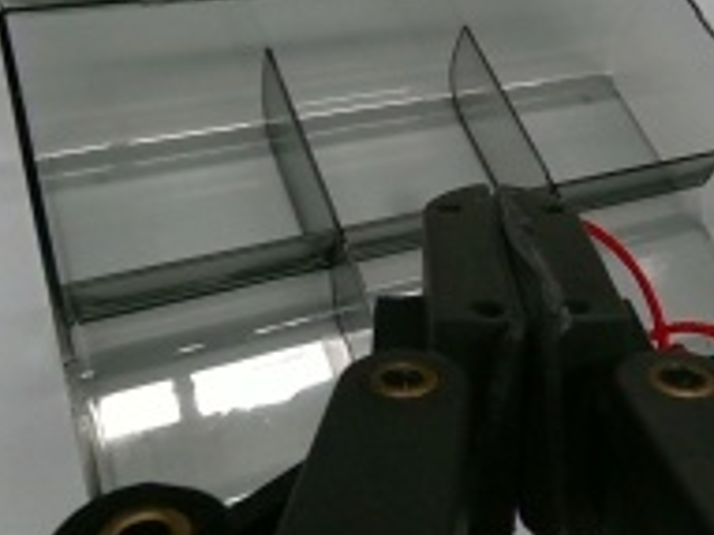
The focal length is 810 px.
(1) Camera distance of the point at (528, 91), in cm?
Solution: 25.4 cm, roughly.
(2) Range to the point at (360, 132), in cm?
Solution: Roughly 23.6 cm.
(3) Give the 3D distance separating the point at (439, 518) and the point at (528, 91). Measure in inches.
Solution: roughly 8.4 in
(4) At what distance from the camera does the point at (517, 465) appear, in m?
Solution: Approximately 0.088 m.
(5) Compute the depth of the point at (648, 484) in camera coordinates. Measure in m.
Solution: 0.067 m or so.
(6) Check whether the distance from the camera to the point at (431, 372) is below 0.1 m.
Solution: Yep
